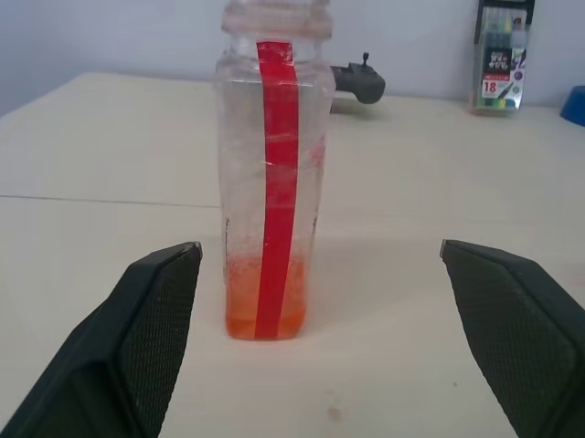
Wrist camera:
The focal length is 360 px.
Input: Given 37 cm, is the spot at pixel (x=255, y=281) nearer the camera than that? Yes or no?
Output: yes
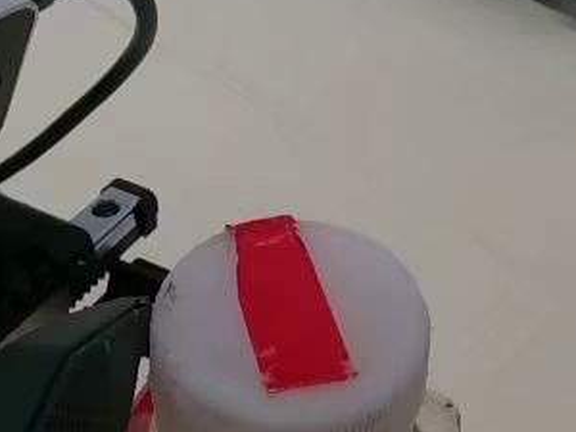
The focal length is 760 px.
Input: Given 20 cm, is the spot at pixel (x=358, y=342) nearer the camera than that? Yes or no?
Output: yes
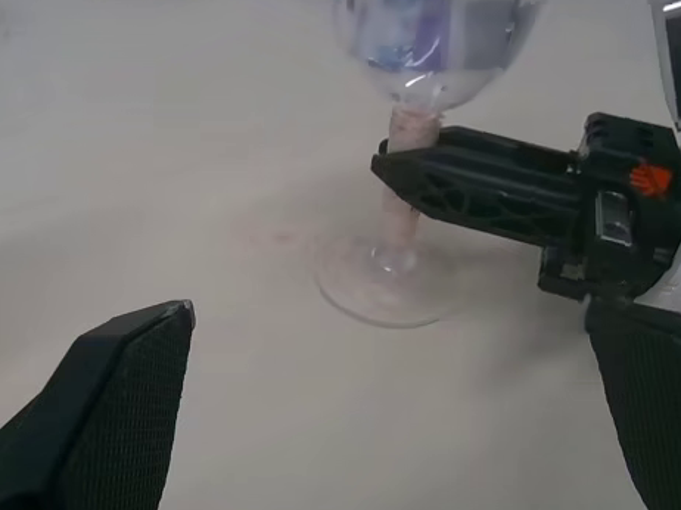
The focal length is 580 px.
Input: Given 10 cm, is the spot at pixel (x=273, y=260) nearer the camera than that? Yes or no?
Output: no
